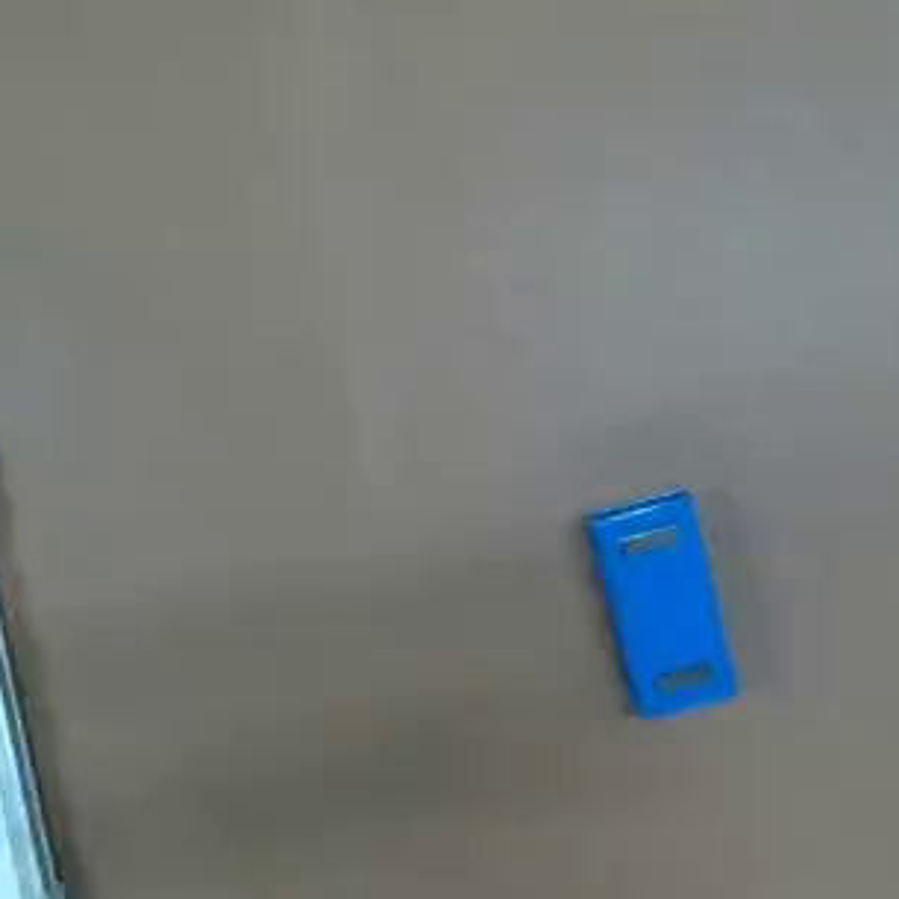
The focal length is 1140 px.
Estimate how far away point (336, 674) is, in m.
0.610
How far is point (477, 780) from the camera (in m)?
0.616
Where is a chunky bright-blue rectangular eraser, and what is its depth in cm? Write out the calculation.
Location: (647, 542)
Opposite edges: (637, 503), (690, 708)
Size in pixels = √((690 - 637)² + (708 - 503)²) = 212 px
Physical size ≈ 10.7 cm
Depth = focal length × physical size / size in pixels = 1140 × 10.7 / 212 = 57.5 cm
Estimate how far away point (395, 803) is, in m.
0.618
